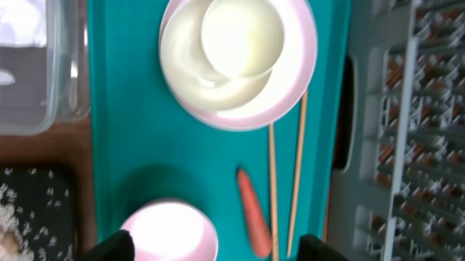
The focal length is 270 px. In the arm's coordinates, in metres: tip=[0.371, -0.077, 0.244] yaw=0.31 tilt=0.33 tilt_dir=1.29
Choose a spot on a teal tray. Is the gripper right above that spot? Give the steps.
Teal tray: at (167, 157)
Going straight down, the gripper lands at: (177, 140)
Gap right in the image ≈ -0.014 m
Gap up in the image ≈ -0.021 m
Image right, in the arm's axes = (cos(yaw), sin(yaw)) = (cos(0.31), sin(0.31)) = (0.952, 0.305)
Image up, in the arm's axes = (-sin(yaw), cos(yaw)) = (-0.305, 0.952)
Move = gap right × image right + gap up × image up = -0.014 × (0.952, 0.305) + (-0.021) × (-0.305, 0.952) = (-0.007, -0.024) m
New position = tip + move = (0.371, -0.077) + (-0.007, -0.024) = (0.364, -0.101) m
Distance to move = √((-0.007)² + (-0.024)²) = 0.025 m
Lined up (within 0.02 m)? 0.025 ≥ 0.02, so no
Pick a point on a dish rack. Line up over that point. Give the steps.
Dish rack: at (424, 85)
Going straight down, the gripper lands at: (177, 140)
Gap right in the image ≈ 0.334 m
Gap up in the image ≈ 0.074 m
Image right, in the arm's axes = (cos(yaw), sin(yaw)) = (cos(0.31), sin(0.31)) = (0.952, 0.305)
Image up, in the arm's axes = (-sin(yaw), cos(yaw)) = (-0.305, 0.952)
Move = gap right × image right + gap up × image up = 0.334 × (0.952, 0.305) + 0.074 × (-0.305, 0.952) = (0.295, 0.172) m
New position = tip + move = (0.371, -0.077) + (0.295, 0.172) = (0.666, 0.095) m
Distance to move = √(0.295² + 0.172²) = 0.341 m
Lined up before moving (within 0.02 m)? 0.341 ≥ 0.02, so no
